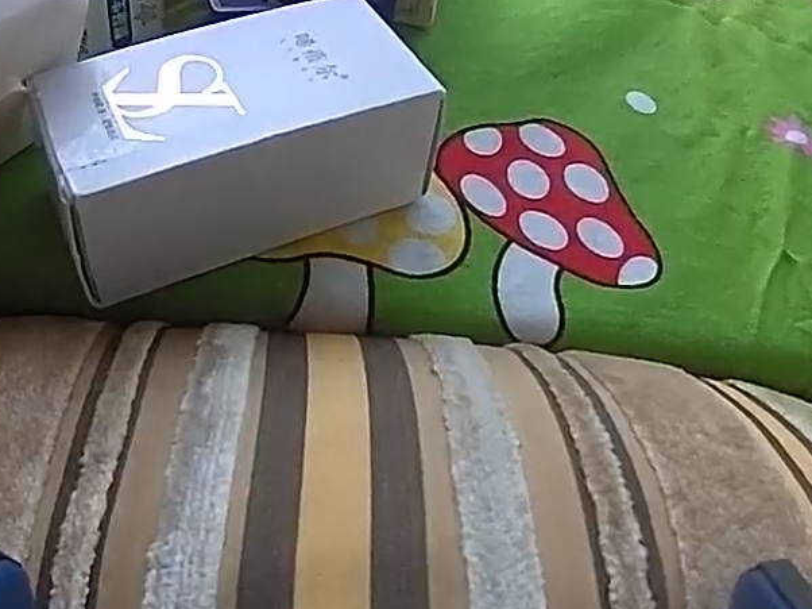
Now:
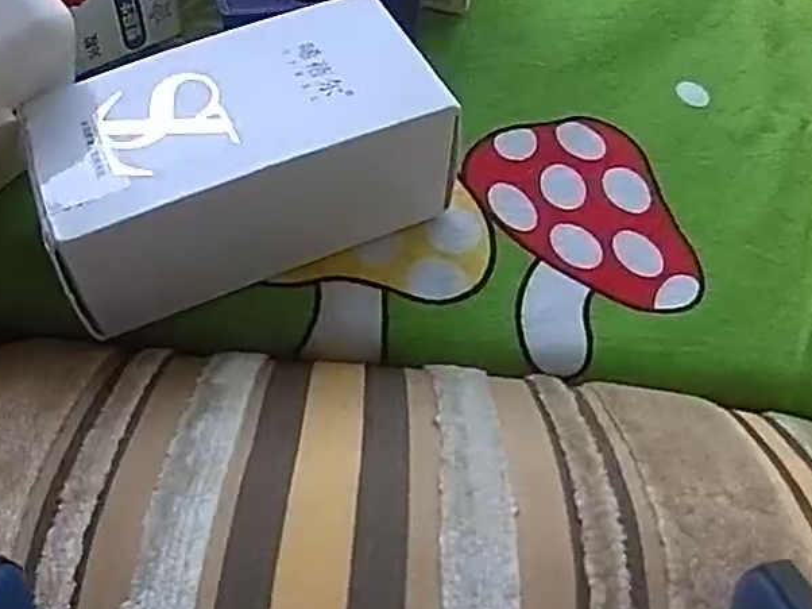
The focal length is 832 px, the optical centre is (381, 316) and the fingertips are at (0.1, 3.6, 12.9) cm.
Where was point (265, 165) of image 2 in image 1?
[271, 134]
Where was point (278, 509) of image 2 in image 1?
[295, 459]
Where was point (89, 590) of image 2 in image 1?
[114, 541]
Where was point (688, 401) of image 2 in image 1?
[665, 370]
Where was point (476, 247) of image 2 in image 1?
[452, 230]
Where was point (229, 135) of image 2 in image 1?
[235, 108]
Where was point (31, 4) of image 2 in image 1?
out of view
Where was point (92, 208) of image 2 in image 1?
[107, 166]
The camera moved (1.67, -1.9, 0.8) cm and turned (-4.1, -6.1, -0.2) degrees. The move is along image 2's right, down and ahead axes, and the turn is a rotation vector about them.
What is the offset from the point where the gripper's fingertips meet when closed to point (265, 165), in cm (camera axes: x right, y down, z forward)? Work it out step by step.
In image 1: (271, 134)
Lens distortion: small
Corrected for the turn = (271, 134) rotated by (4.1, 6.1, 0.2) degrees = (360, 72)
Shift in x = 360 - 265 = 95 px
Pixels from centre = 360 - 381 = -21 px
Depth = (focal length · move right - pixels from centre · move ahead) / shift = (832 · 1.67 - (-21) · 0.8) / 95 = (1389.44 - (-16.8)) / 95 = 1406.24 / 95 = 14.8 cm
Right of the camera = (x - centre x) · depth / focal length = (265 - 381) · 14.8 / 832 = -2.1 cm
Down from the camera = (y - centre y) · depth / focal length = (165 - 316) · 14.8 / 832 = -2.7 cm
Offset = (right, down, depth) - fingertips = (-2.1, -2.7, 14.8) - (0.1, 3.6, 12.9) = (-2.2, -6.3, 1.9) cm
Between the fingers? no
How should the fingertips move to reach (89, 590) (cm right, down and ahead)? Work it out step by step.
In image 1: (114, 541)
Lens distortion: too large to triangulate
Depth ≈ 11.5 cm
Right of the camera ≈ -4.4 cm
Down from the camera ≈ 4.1 cm
Offset = (right, down, depth) - fingertips = (-4.4, 4.1, 11.5) - (0.1, 3.6, 12.9) = (-4.5, 0.5, -1.4) cm
Between the fingers? maybe
